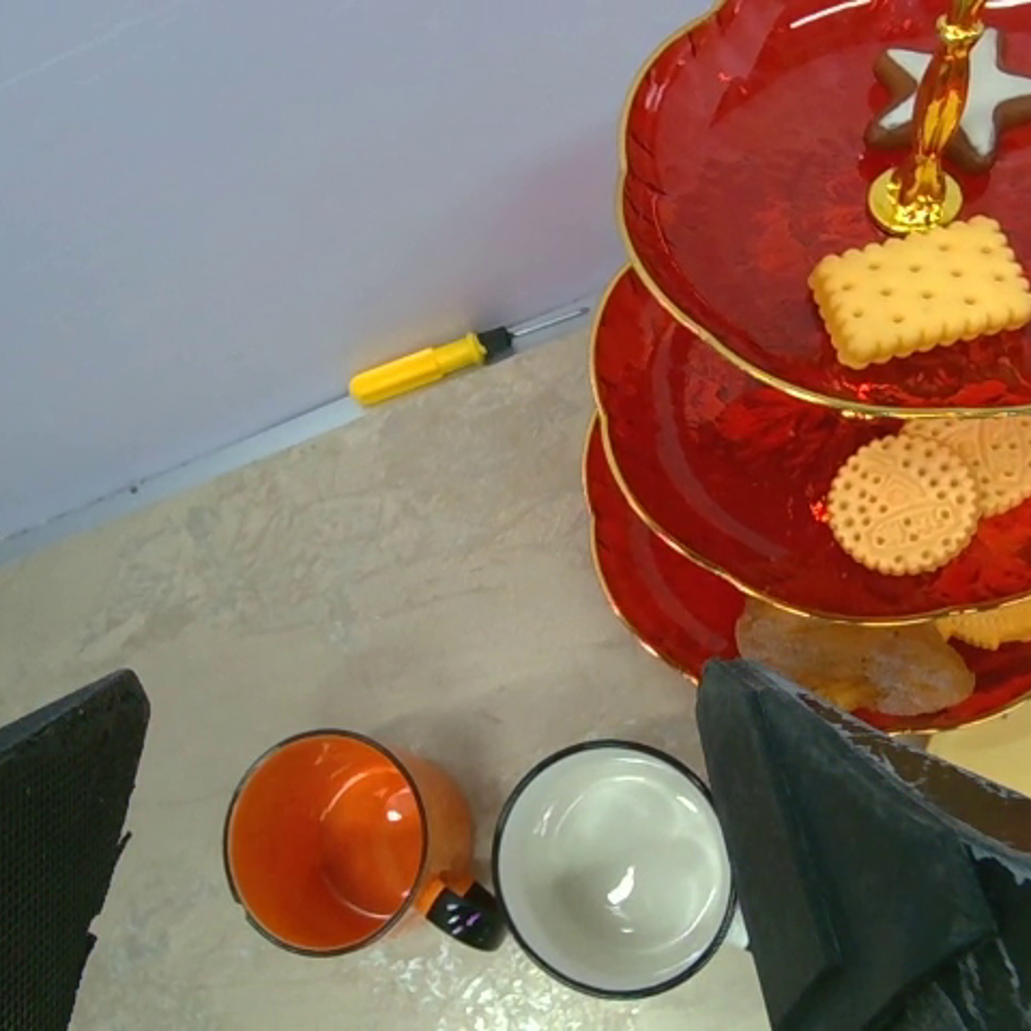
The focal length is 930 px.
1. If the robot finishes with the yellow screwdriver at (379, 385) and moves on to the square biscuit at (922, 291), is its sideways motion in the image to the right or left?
right
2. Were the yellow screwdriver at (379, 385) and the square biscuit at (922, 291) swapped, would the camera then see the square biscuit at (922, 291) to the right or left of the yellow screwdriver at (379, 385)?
left
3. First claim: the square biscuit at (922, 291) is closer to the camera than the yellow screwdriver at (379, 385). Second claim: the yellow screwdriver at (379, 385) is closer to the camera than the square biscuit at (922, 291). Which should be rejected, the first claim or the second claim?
the second claim
